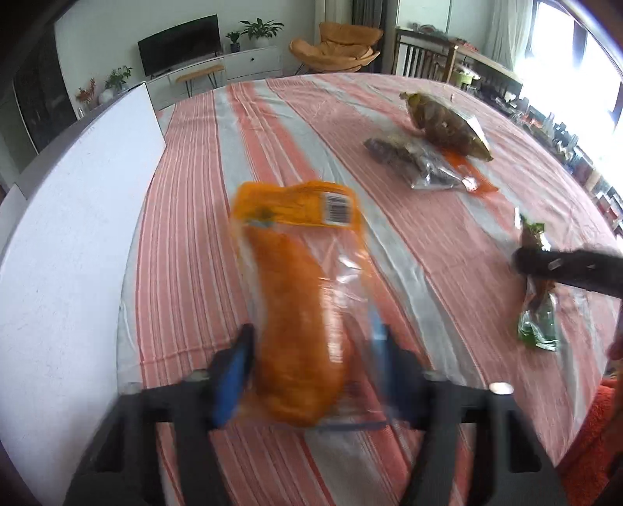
From this vantage point, how far off is point (318, 462)? Round it. -> Approximately 9cm
Of the striped tablecloth at (187, 241) and the long golden-orange snack at (300, 311), which sits deeper in the scene? -> The striped tablecloth
For my depth test, please say which of point (285, 438) and the orange label at (477, 176) is the farther object. -> The orange label at (477, 176)
Relative to the camera, is point (162, 264) nearer than point (510, 349)? (Y/N) -> N
